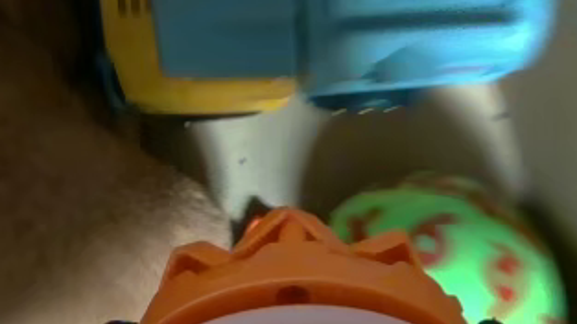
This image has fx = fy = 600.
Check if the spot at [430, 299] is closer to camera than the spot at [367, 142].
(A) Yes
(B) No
(A)
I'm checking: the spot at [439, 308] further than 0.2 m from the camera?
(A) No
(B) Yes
(A)
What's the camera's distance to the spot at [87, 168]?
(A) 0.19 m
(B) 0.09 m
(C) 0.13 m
(C)
